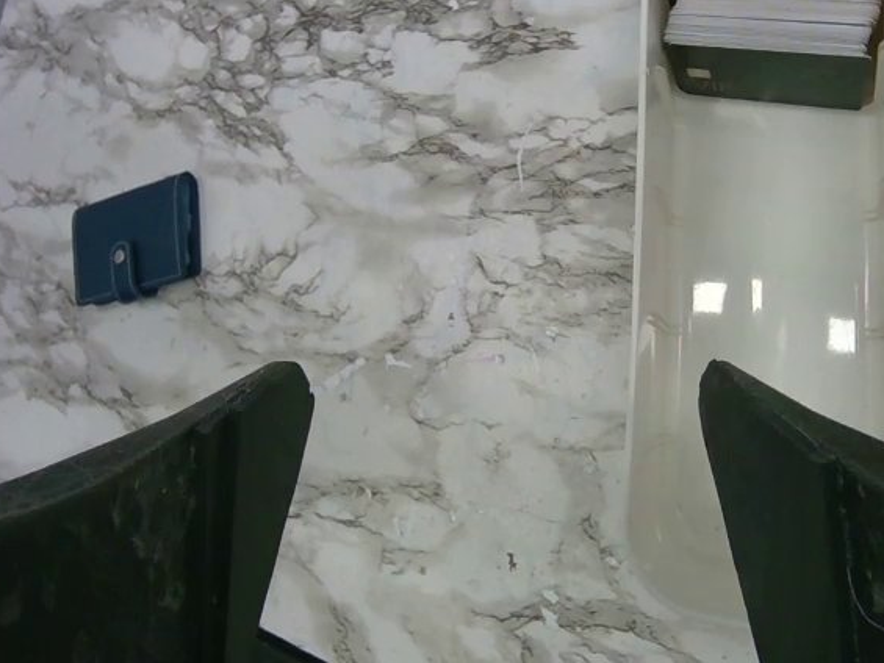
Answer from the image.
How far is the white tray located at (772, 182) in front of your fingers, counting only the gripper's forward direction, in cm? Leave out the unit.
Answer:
17
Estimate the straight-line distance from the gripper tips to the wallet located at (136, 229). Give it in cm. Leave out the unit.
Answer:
42
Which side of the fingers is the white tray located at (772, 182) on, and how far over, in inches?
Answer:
5 to the right
